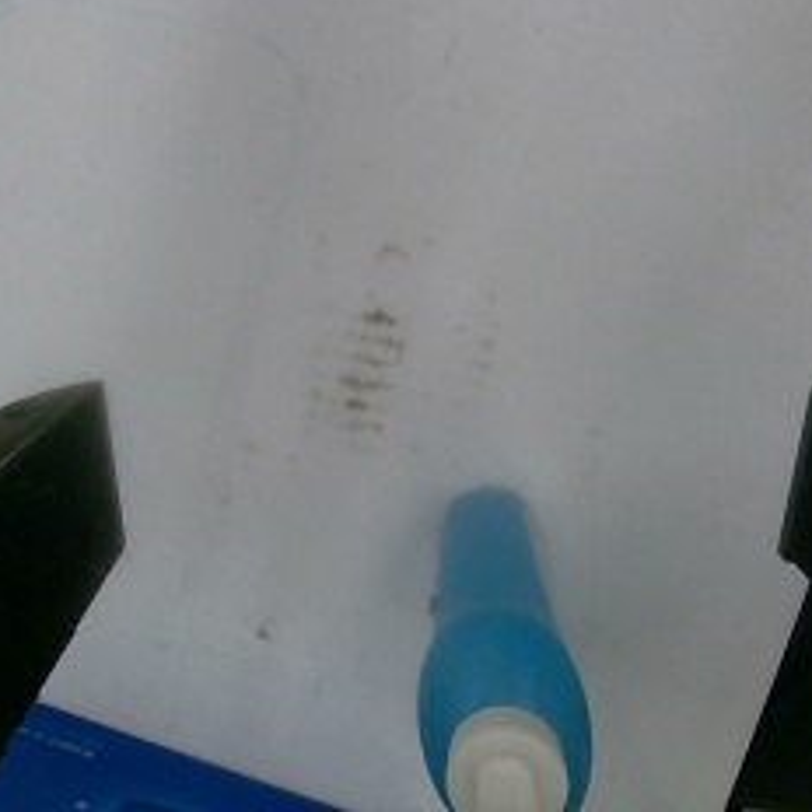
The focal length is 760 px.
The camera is 37.8 cm above the tabletop.
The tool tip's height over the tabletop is 26.6 cm.
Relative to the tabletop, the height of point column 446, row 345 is 0.0 cm.
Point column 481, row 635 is 15.7 cm above the tabletop.
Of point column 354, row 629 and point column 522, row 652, point column 354, row 629 is lower.
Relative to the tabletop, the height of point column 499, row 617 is 15.1 cm.
